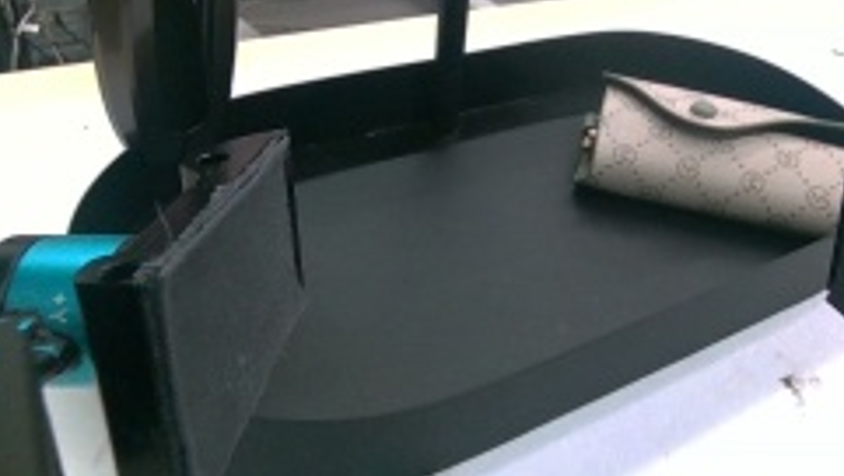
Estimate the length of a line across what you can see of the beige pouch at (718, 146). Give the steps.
True size: about 4.7 cm
Edges: (704, 211), (729, 98)
Size in the image = sqrt((729 - 704)^2 + (211 - 98)^2) = 116 px
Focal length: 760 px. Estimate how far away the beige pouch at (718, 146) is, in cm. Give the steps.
Depth = focal length * true size / size in the image = 760 * 4.7 / 116 = 30.8 cm
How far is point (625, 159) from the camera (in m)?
0.29
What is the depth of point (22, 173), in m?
0.29
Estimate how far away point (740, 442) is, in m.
0.21
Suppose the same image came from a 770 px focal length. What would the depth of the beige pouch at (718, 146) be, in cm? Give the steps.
Depth = focal length * true size / size in the image = 770 * 4.7 / 116 = 31.2 cm
